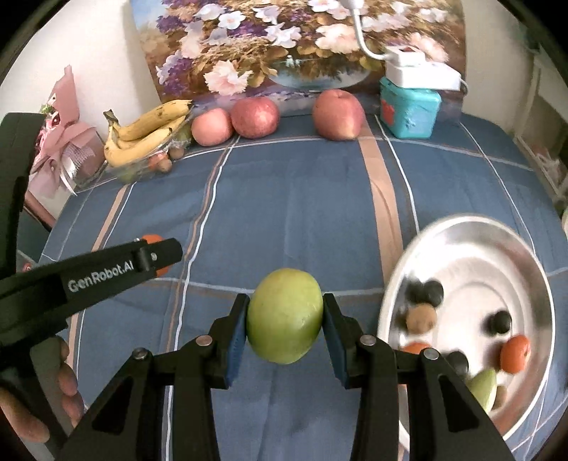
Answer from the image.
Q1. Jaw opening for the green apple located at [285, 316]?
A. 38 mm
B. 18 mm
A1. A.

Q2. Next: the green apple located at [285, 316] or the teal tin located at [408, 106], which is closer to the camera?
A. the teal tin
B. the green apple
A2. B.

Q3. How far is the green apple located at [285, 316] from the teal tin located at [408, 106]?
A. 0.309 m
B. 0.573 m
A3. A.

